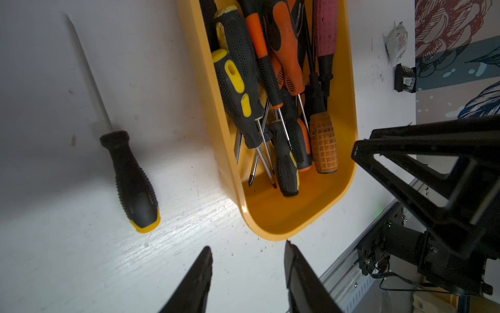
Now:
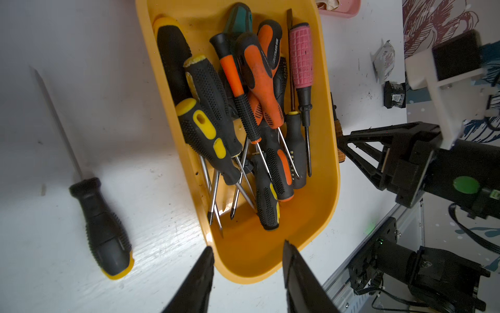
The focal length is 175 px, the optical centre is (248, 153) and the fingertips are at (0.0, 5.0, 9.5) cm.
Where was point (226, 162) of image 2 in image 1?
[249, 123]
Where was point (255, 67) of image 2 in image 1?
[283, 26]
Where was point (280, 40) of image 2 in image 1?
[302, 4]
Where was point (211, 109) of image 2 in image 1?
[240, 64]
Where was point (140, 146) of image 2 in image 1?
[165, 106]
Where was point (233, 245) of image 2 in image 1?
[256, 210]
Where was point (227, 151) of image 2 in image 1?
[251, 111]
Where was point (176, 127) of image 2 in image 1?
[212, 74]
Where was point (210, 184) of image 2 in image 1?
[233, 148]
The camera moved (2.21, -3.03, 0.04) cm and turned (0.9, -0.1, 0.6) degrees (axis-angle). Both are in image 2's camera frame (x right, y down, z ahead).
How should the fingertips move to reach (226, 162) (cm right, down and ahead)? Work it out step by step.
Same point in image 1: (249, 123)
Lens distortion: small, but non-square pixels can throw off triangulation
Depth ≈ 15.3 cm
Right of the camera = (x - centre x) × depth / focal length = (226 - 248) × 15.3 / 175 = -1.9 cm
Down from the camera = (y - centre y) × depth / focal length = (162 - 153) × 15.3 / 175 = 0.8 cm
From the fingertips = (right, down, depth) - fingertips = (-1.9, 0.8, 15.3) - (0.0, 5.0, 9.5) = (-1.9, -4.2, 5.8) cm
If I closed now, would that point be between the fingertips? no
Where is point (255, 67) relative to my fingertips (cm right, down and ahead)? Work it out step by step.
Same point in image 1: (283, 26)
Lens distortion: small
Corrected for the turn = (283, 26) rotated by (-0.9, 0.1, -0.6) degrees = (282, 30)
Disparity in y = 30 - 67 = -37 px
Pixels from centre = 30 - 153 = -123 px
Depth = (focal length × move down - pixels from centre × move ahead) / disparity = (175 × (-3.03) - (-123) × 0.04) / (-37) = (-530.25 - (-4.92)) / (-37) = -525.33 / (-37) = 14.2 cm
Right of the camera ≈ 0.5 cm
Down from the camera ≈ -6.5 cm
From the fingertips = (right, down, depth) - fingertips = (0.5, -6.5, 14.2) - (0.0, 5.0, 9.5) = (0.5, -11.5, 4.7) cm
If I closed now, would that point be between the fingertips? no
